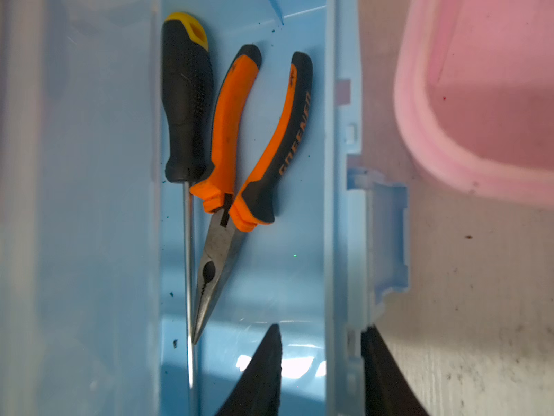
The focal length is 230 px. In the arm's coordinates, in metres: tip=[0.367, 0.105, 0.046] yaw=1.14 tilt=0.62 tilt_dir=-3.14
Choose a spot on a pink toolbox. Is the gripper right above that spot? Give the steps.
Pink toolbox: at (516, 107)
Spot straight below the gripper: (331, 308)
Gap right in the picture ≈ 0.089 m
Gap up in the picture ≈ 0.095 m
Picture right, in the arm's axes = (cos(yaw), sin(yaw)) = (cos(1.14), sin(1.14)) = (0.418, 0.909)
Picture up, in the arm's axes = (-sin(yaw), cos(yaw)) = (-0.909, 0.418)
Move = gap right × picture right + gap up × picture up = 0.089 × (0.418, 0.909) + 0.095 × (-0.909, 0.418) = (-0.049, 0.121) m
Goal = tip + move = (0.367, 0.105) + (-0.049, 0.121) = (0.318, 0.226) m
Distance to move = √((-0.049)² + 0.121²) = 0.131 m
Lined up (within 0.02 m)? 0.131 ≥ 0.02, so no
